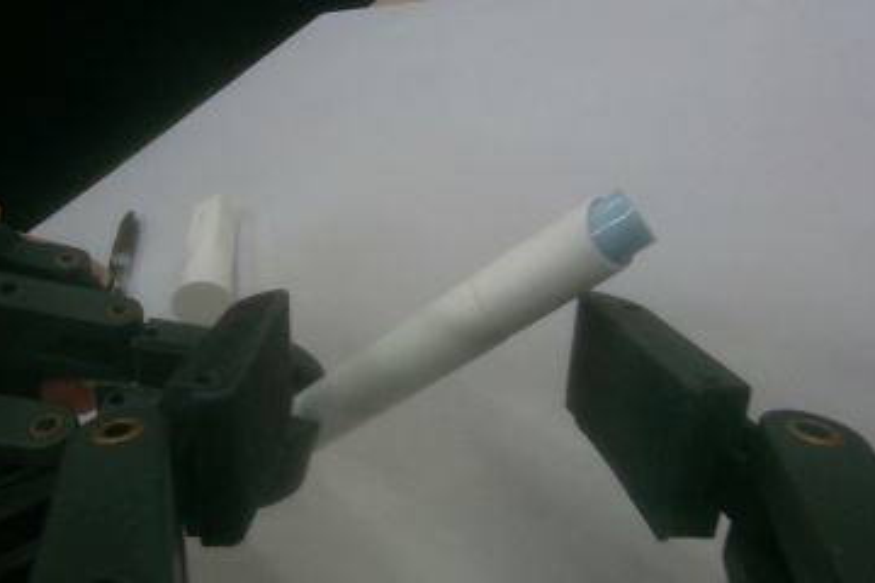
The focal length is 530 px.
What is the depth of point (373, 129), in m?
0.32
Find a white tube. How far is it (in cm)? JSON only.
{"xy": [555, 265], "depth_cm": 8.9}
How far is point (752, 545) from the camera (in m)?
0.06
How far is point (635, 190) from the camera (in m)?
0.20
